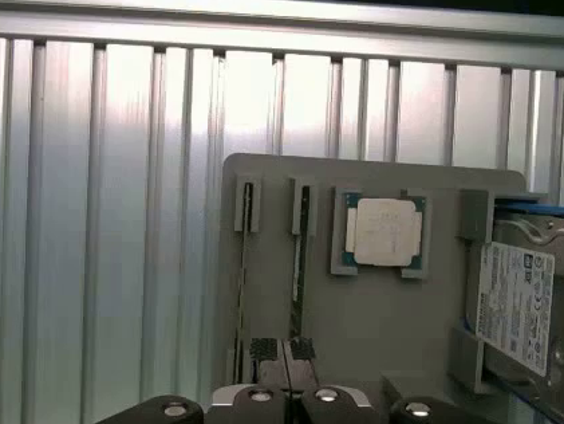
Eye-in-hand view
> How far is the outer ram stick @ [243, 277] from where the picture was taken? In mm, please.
345 mm
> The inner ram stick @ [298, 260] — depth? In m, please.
0.348 m
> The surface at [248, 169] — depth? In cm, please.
34.6 cm
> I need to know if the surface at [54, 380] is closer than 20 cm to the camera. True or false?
false
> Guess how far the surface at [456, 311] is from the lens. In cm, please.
36.5 cm
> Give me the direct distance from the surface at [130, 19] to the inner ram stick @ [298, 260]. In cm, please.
19.6 cm
